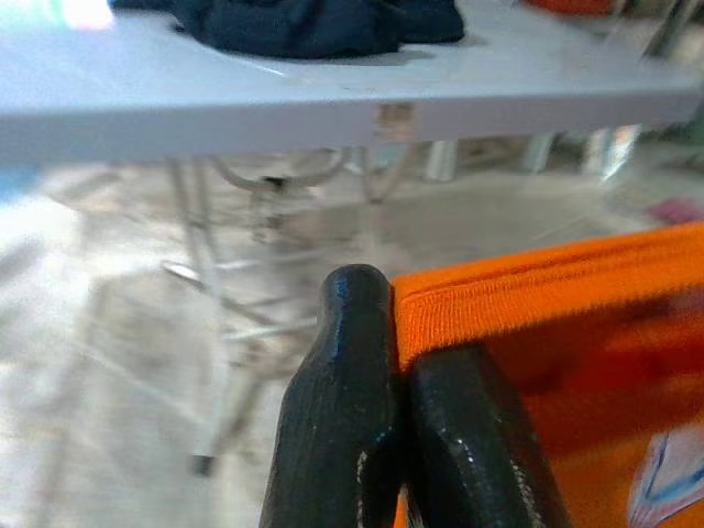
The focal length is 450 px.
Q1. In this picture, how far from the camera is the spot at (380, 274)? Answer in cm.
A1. Somewhere near 8.2 cm.

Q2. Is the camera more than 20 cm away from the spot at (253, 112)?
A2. yep

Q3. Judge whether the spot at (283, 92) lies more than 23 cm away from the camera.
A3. yep

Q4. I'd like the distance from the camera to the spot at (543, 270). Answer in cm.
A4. It's roughly 7.3 cm from the lens.

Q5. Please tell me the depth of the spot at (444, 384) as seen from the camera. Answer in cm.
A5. It's about 6.1 cm away.

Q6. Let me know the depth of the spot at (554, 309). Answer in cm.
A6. Roughly 7.1 cm from the viewpoint.

